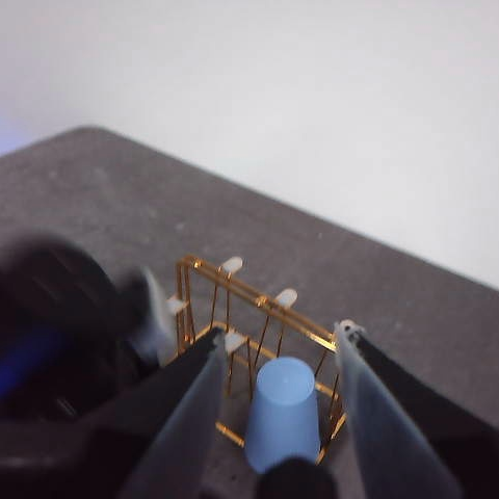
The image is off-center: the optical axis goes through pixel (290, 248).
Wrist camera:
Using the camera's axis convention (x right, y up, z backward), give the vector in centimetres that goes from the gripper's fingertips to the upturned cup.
(-0.7, -12.5, -31.0)
